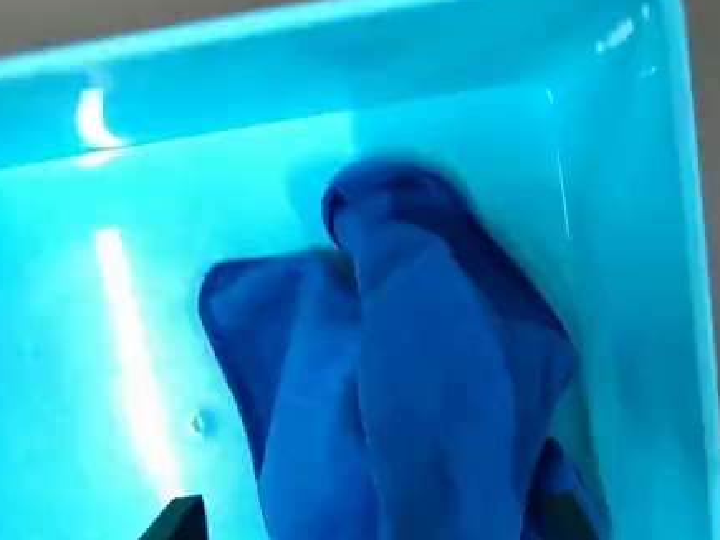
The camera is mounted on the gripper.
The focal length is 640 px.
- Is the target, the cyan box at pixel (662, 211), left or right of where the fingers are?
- That's right.
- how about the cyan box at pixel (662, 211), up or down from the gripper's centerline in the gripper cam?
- Go up to aim at the cyan box at pixel (662, 211).
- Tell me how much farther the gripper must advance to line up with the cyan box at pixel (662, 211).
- Looks like 9 millimetres.
